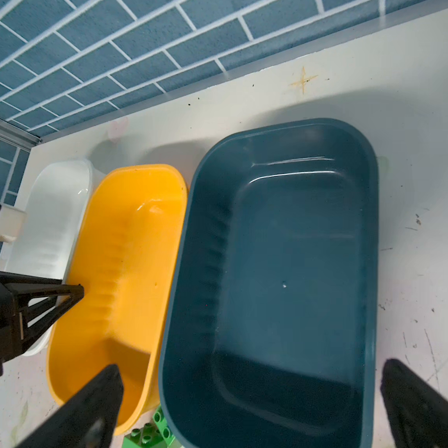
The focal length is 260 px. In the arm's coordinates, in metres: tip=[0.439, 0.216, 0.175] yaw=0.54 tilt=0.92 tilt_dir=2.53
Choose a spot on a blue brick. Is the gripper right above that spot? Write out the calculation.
Blue brick: at (225, 36)
Where the gripper would land: (331, 346)
Gap right in the image: about -0.093 m
Gap up in the image: about 0.353 m
Image right, in the arm's axes = (cos(yaw), sin(yaw)) = (cos(0.54), sin(0.54)) = (0.858, 0.514)
Image up, in the arm's axes = (-sin(yaw), cos(yaw)) = (-0.514, 0.858)
Move = gap right * image right + gap up * image up = -0.093 * (0.858, 0.514) + 0.353 * (-0.514, 0.858) = (-0.261, 0.255) m
New position = tip + move = (0.439, 0.216) + (-0.261, 0.255) = (0.178, 0.471) m
Length of the move = sqrt((-0.261)^2 + 0.255^2) = 0.365 m
Lined up (within 0.02 m)? 0.365 >= 0.02, so no
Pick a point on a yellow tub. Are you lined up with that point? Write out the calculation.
Yellow tub: at (111, 329)
Where the gripper would land: (331, 346)
Gap right in the image: about -0.271 m
Gap up in the image: about 0.011 m
Image right, in the arm's axes = (cos(yaw), sin(yaw)) = (cos(0.54), sin(0.54)) = (0.858, 0.514)
Image up, in the arm's axes = (-sin(yaw), cos(yaw)) = (-0.514, 0.858)
Move = gap right * image right + gap up * image up = -0.271 * (0.858, 0.514) + 0.011 * (-0.514, 0.858) = (-0.238, -0.130) m
New position = tip + move = (0.439, 0.216) + (-0.238, -0.130) = (0.201, 0.086) m
Length of the move = sqrt((-0.238)^2 + (-0.130)^2) = 0.271 m
Lined up (within 0.02 m)? 0.271 >= 0.02, so no
